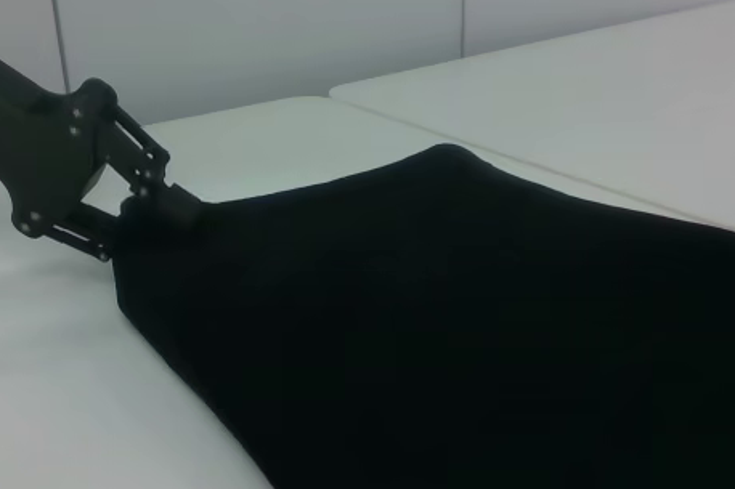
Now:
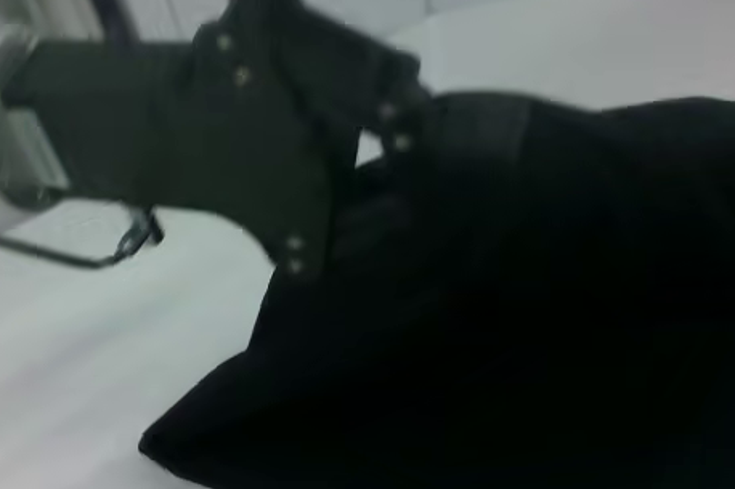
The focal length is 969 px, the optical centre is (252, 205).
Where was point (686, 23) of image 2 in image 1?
out of view
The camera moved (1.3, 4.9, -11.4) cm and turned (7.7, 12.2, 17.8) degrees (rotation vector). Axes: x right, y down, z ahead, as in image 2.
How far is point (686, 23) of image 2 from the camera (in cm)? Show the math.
Match in image 1: out of view, so can't triangulate
Estimated depth ≈ 82.1 cm
